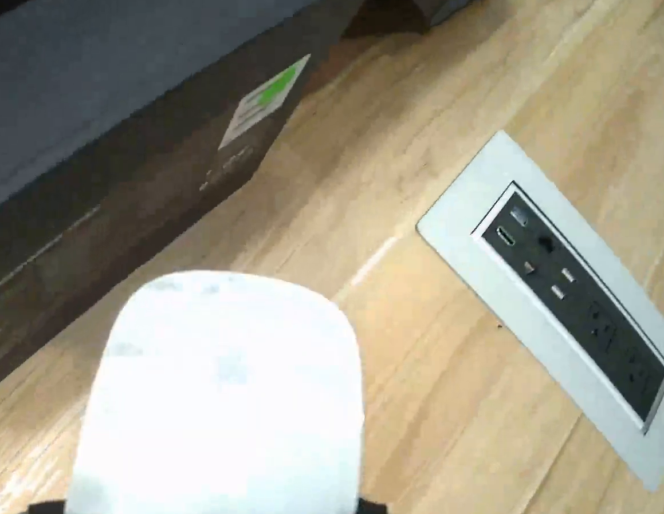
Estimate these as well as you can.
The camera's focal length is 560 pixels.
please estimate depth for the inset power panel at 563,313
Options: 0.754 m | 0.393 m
0.393 m
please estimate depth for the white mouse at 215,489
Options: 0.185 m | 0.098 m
0.098 m
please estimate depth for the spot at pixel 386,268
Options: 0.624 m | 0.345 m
0.345 m
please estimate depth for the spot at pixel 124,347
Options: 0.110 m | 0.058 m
0.110 m
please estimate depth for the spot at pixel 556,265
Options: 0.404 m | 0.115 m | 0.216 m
0.404 m
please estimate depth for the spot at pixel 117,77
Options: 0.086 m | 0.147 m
0.147 m
